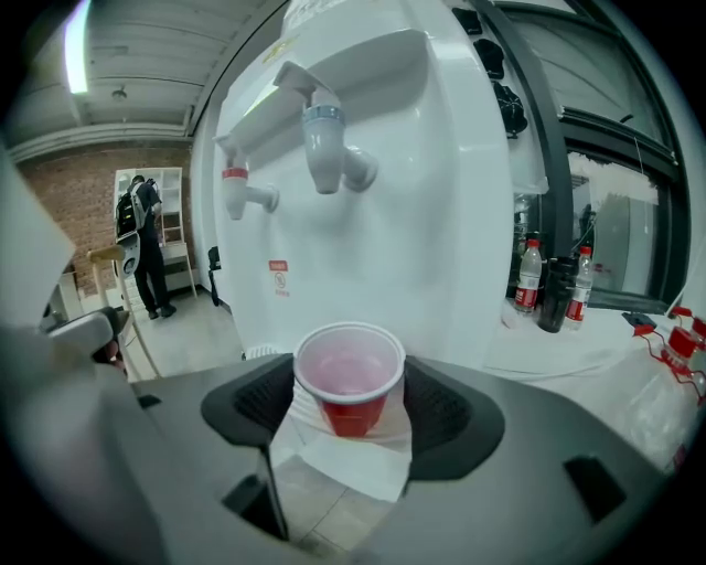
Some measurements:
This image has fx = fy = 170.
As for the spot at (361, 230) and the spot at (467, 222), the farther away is the spot at (361, 230).
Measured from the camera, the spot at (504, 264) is 6.8cm away.
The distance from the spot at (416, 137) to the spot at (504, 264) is 9.2cm.
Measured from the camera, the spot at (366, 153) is 10.4cm away.
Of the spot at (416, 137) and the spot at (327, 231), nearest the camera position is the spot at (416, 137).
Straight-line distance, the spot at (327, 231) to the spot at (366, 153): 6.9cm.
